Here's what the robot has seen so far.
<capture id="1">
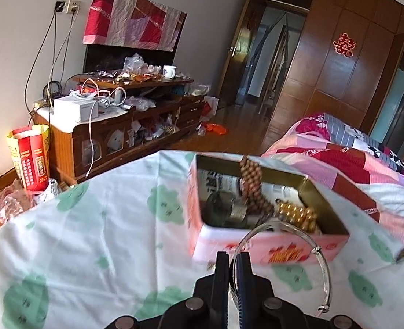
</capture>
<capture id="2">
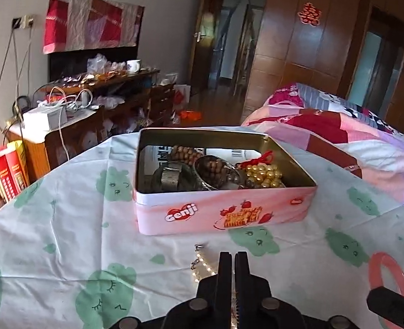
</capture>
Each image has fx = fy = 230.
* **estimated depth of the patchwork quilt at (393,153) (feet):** 2
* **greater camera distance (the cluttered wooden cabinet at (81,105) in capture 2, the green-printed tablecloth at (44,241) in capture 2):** cluttered wooden cabinet
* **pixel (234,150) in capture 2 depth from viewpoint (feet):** 1
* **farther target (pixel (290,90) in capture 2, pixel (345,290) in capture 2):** pixel (290,90) in capture 2
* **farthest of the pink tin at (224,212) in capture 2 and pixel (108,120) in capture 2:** pixel (108,120) in capture 2
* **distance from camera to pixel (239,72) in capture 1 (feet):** 11
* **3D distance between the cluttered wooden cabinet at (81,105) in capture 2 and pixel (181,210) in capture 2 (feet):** 4
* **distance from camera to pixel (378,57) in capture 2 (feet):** 8
